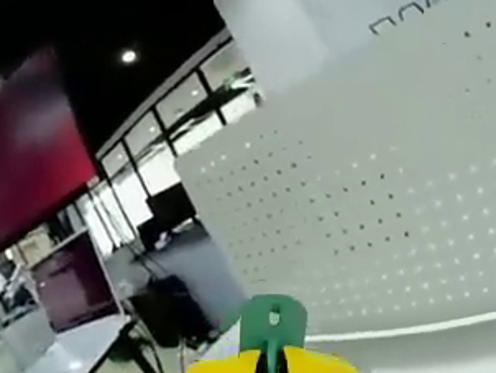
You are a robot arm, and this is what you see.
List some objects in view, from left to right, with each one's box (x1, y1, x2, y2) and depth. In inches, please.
dark flat monitor: [33, 233, 120, 332]; 30.8 in
dark flat monitor: [148, 182, 197, 232]; 118.0 in

